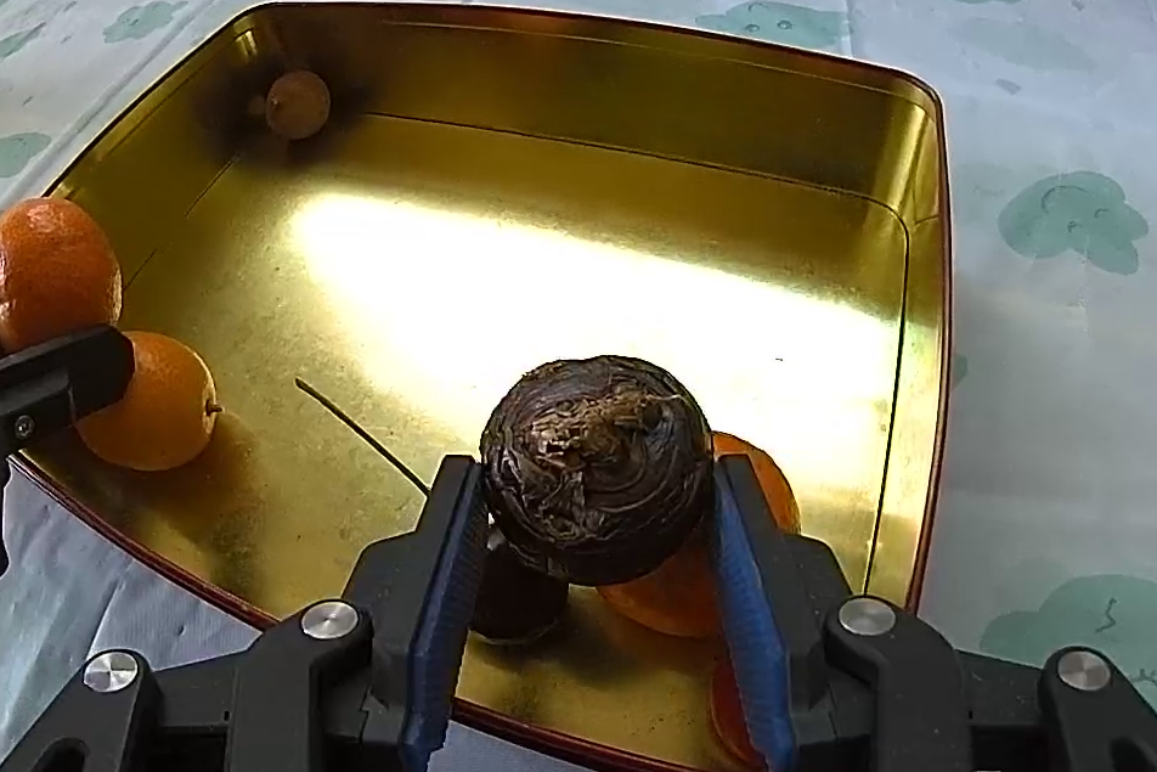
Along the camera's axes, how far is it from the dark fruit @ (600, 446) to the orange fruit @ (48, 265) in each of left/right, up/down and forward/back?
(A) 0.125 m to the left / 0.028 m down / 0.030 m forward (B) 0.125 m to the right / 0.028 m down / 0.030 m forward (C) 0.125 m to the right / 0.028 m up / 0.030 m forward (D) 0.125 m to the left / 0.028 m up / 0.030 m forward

(D)

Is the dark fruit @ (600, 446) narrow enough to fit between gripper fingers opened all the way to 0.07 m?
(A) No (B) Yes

(B)

